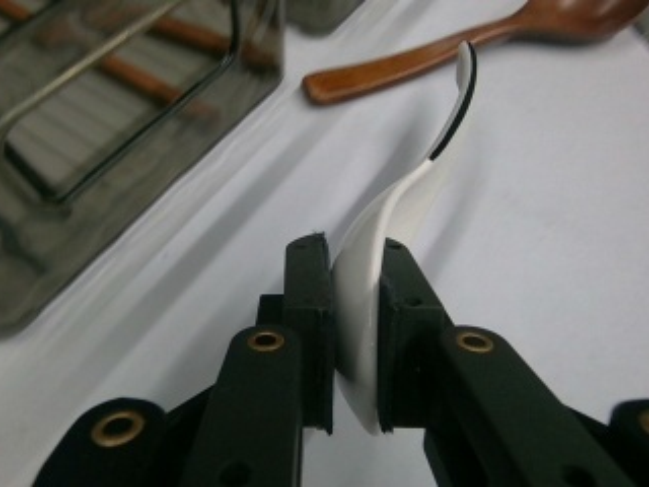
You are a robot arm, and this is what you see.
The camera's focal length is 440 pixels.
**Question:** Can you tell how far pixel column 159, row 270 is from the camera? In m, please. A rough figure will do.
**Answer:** approx. 0.14 m

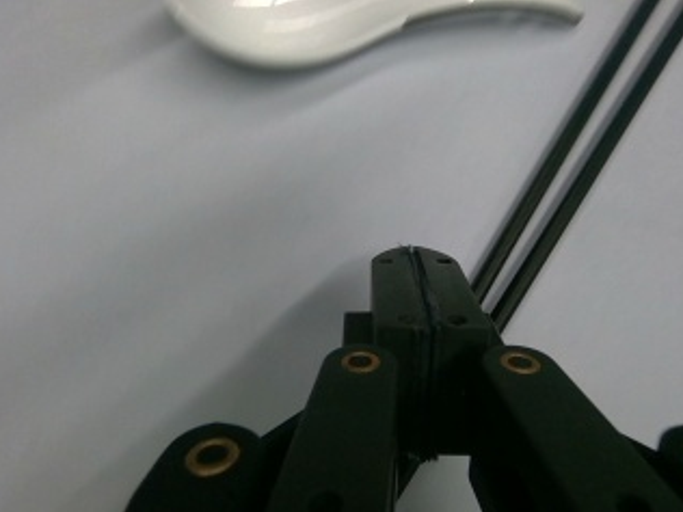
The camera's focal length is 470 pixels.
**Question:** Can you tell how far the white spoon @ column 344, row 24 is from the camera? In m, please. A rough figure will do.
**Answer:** approx. 0.14 m

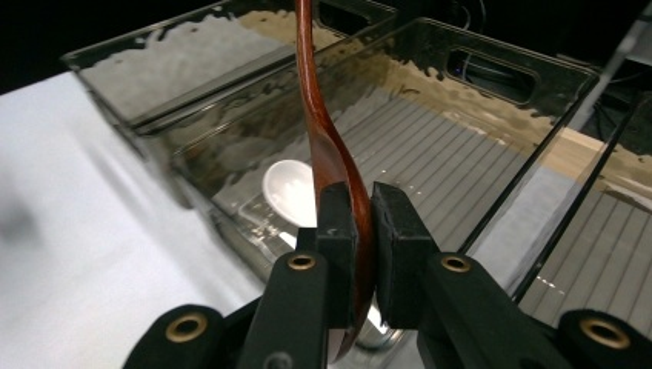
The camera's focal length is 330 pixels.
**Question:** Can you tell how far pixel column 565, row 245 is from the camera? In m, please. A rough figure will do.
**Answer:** approx. 0.23 m

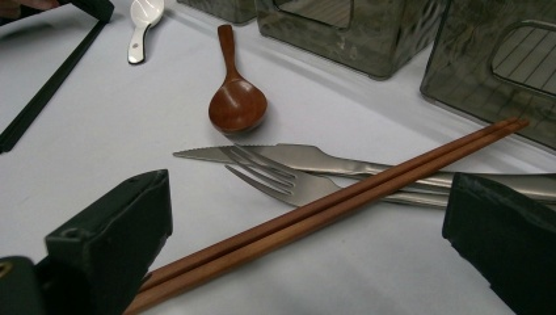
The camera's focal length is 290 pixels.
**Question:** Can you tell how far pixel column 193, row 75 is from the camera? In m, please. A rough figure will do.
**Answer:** approx. 0.26 m

